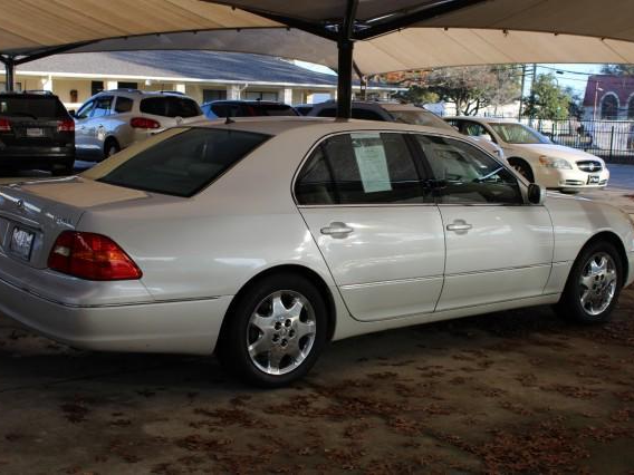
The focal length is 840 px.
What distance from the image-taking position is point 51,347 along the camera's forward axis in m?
5.71

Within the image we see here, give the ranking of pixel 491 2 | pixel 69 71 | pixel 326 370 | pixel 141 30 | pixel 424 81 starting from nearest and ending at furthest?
pixel 326 370 < pixel 491 2 < pixel 141 30 < pixel 69 71 < pixel 424 81

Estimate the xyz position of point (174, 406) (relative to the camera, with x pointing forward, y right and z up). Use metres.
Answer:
(4.69, -0.80, -0.95)

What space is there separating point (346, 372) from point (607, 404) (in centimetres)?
160

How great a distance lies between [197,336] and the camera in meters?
4.63

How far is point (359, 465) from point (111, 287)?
156 centimetres

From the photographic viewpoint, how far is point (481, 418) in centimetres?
467

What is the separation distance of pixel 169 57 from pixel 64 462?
38.4 m

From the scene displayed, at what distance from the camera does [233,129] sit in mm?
5517

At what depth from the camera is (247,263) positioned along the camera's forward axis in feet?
15.4

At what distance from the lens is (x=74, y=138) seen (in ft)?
54.7

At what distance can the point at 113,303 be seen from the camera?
434 cm

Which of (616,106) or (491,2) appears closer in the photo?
(491,2)

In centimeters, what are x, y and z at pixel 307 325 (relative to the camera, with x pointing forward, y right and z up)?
(504, -6, -53)

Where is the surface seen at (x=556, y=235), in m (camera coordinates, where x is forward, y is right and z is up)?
(6.32, 1.80, 0.01)

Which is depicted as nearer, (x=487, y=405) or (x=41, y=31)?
(x=487, y=405)

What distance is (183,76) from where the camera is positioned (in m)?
37.6

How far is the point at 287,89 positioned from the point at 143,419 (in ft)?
125

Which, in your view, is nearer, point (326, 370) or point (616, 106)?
point (326, 370)

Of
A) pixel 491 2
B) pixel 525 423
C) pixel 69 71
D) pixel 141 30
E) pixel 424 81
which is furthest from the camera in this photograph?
pixel 424 81

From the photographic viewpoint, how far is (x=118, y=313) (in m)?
4.37

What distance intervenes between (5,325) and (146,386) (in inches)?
67.7

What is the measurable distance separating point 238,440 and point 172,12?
1308 centimetres
